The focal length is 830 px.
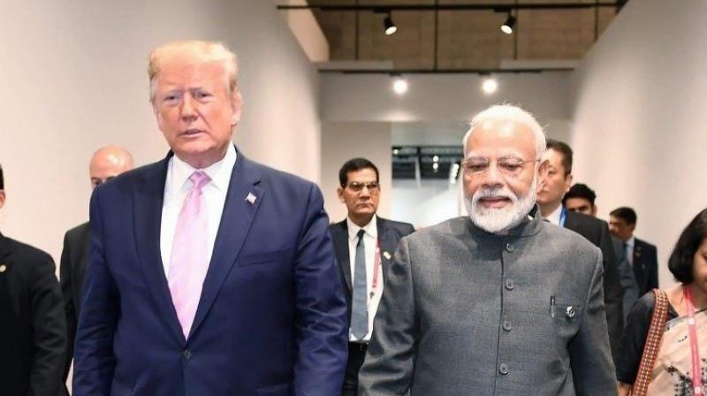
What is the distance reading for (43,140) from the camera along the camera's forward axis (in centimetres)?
372

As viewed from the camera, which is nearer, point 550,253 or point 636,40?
point 550,253

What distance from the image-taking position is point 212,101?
204 centimetres

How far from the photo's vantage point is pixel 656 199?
22.8 ft

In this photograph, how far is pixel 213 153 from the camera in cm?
209

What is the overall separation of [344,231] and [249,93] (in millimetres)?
3014

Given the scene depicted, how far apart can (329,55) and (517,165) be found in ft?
41.1

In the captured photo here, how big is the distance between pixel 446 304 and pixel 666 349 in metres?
0.99

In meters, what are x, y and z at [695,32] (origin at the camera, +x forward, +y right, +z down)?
(5.95, 2.46, -1.19)

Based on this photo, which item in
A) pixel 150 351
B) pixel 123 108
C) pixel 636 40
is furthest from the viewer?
pixel 636 40

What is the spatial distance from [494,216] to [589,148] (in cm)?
876

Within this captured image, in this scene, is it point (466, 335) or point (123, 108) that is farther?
point (123, 108)

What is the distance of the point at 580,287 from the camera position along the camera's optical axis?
210 cm

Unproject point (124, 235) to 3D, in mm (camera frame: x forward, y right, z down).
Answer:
(2049, -569, 93)

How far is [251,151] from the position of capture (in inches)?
294

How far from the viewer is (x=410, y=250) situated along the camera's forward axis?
2.19m

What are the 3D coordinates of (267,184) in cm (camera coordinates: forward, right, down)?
(214, -22, -4)

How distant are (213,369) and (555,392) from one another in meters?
0.84

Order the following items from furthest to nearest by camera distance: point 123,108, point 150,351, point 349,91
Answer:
point 349,91, point 123,108, point 150,351

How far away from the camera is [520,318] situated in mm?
2062

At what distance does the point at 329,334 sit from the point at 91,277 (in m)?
0.61

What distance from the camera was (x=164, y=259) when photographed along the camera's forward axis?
79.4 inches
